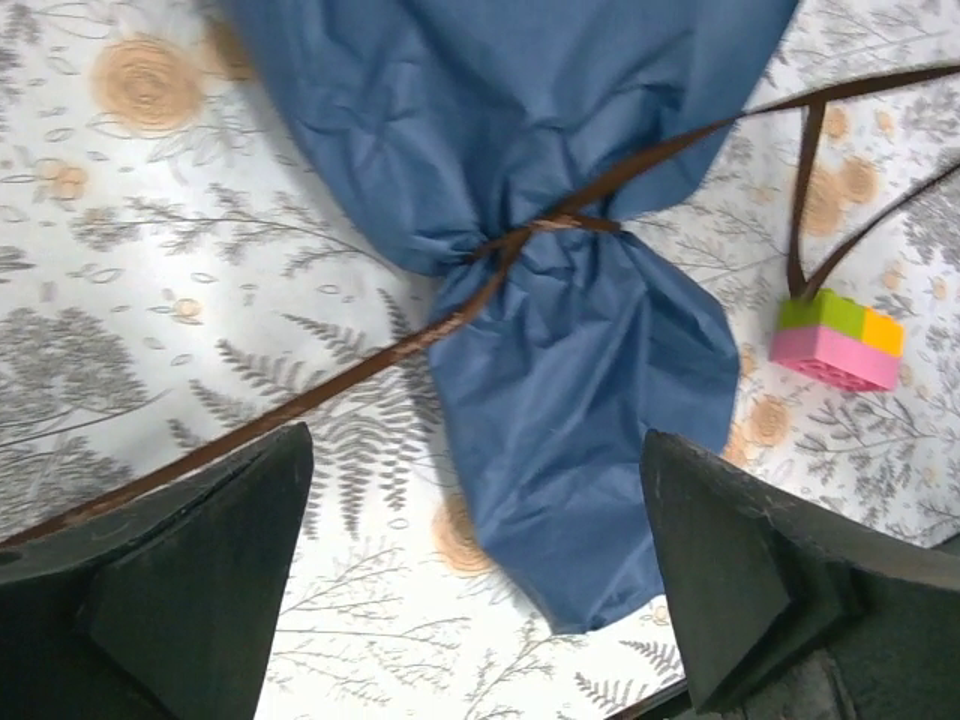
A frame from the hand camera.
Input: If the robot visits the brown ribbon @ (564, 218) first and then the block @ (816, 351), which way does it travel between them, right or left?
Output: Right
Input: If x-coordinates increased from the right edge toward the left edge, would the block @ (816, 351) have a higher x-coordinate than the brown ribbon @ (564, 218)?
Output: No
